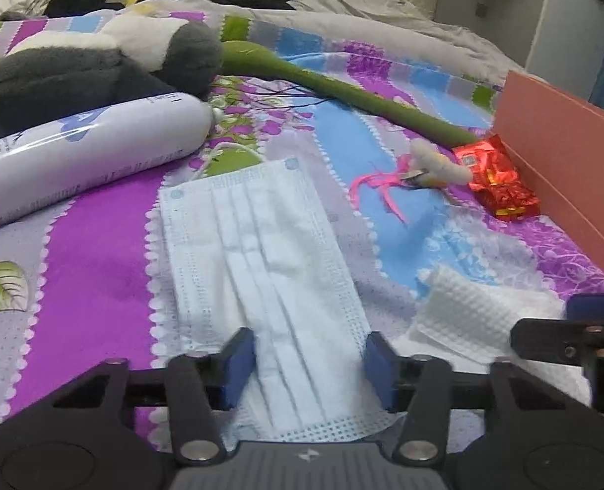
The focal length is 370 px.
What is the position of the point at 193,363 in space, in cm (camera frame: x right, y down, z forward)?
(-2.9, 3.1, 9.3)

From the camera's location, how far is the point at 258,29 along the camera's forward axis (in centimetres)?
58.3

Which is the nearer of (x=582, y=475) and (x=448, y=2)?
(x=582, y=475)

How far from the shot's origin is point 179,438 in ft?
0.20

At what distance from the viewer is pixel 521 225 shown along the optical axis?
292mm

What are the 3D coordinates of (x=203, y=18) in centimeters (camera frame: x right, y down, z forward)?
(-17.5, -40.0, 55.2)

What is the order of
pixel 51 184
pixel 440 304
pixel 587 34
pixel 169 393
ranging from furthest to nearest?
pixel 587 34
pixel 51 184
pixel 440 304
pixel 169 393

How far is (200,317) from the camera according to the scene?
0.542ft

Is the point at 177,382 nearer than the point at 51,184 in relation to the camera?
Yes

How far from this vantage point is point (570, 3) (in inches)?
53.33

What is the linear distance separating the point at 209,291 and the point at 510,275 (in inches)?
7.81

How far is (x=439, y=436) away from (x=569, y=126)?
1.162 ft

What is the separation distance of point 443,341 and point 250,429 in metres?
0.10

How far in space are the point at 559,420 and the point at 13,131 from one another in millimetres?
363

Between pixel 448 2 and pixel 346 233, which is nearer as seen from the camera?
pixel 346 233

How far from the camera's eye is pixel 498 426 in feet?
0.19

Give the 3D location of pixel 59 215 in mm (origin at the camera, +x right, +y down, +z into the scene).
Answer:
(-162, -20, 210)

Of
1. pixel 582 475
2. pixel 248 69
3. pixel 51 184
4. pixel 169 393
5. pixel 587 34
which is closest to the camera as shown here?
pixel 582 475

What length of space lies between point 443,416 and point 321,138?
324mm

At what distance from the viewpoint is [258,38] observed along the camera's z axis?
1.928ft

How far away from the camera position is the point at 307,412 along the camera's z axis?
127 millimetres

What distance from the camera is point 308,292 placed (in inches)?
6.71

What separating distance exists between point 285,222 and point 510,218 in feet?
0.73
